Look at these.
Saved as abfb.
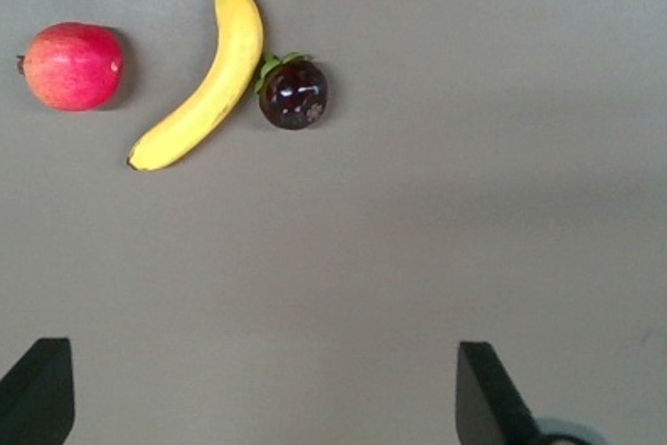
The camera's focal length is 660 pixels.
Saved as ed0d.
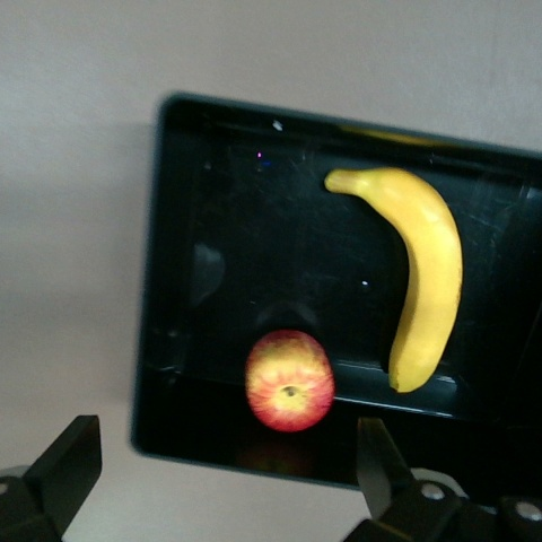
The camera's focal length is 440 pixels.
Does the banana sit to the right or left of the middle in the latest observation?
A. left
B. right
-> B
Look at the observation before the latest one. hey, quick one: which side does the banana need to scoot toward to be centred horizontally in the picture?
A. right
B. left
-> A
